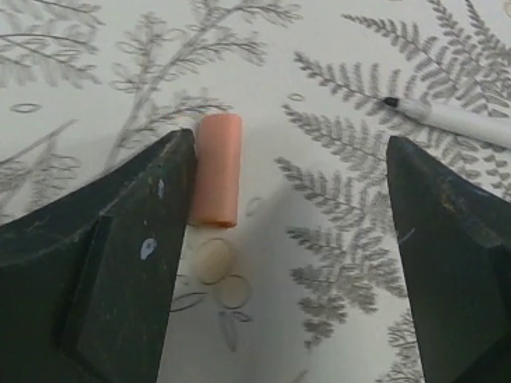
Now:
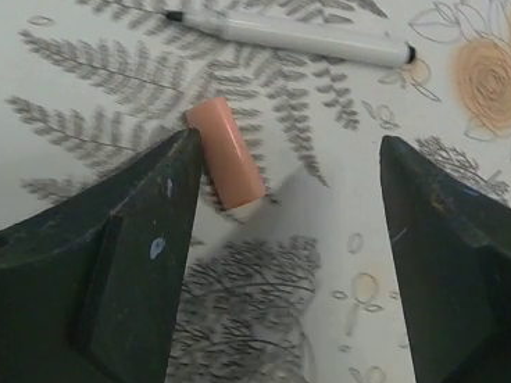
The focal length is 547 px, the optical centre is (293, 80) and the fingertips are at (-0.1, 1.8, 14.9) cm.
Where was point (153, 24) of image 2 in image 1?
[370, 106]
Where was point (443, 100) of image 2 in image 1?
out of view
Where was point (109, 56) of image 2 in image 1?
[342, 130]
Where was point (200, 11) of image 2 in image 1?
[406, 99]
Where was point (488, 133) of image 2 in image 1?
out of view
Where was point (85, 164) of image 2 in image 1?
[328, 218]
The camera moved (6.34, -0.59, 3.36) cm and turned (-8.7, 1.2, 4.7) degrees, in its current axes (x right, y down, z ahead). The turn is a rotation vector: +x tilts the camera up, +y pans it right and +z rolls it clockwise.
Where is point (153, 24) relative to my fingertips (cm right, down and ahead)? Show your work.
Same point in image 1: (370, 106)
Lens distortion: small
With the camera's turn undone = (370, 106) rotated by (8.7, -1.2, -4.7) degrees = (357, 17)
Disparity in x = 357 - 153 = 204 px
Pixels from centre = 357 - 293 = 64 px
Depth = (focal length * move right - pixels from centre * move ahead) / disparity = (547 * 6.34 - 64 * 3.36) / 204 = (3467.98 - 215.04) / 204 = 3252.94 / 204 = 15.9 cm
Right of the camera = (x - centre x) * depth / focal length = (153 - 293) * 15.9 / 547 = -4.1 cm
Down from the camera = (y - centre y) * depth / focal length = (24 - 80) * 15.9 / 547 = -1.6 cm
From the fingertips = (right, down, depth) - fingertips = (-4.1, -1.6, 15.9) - (-0.1, 1.8, 14.9) = (-4.0, -3.4, 1.0) cm
Between the fingers? no
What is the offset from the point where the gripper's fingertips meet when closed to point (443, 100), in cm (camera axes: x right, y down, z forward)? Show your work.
Same point in image 1: out of view, so can't triangulate
Depth by eye ~ 20.4 cm
Right of the camera = (x - centre x) * depth / focal length = (443 - 293) * 20.4 / 547 = 5.6 cm
Down from the camera = (y - centre y) * depth / focal length = (100 - 80) * 20.4 / 547 = 0.7 cm
From the fingertips = (right, down, depth) - fingertips = (5.6, 0.7, 20.4) - (-0.1, 1.8, 14.9) = (5.7, -1.1, 5.5) cm
Between the fingers? no
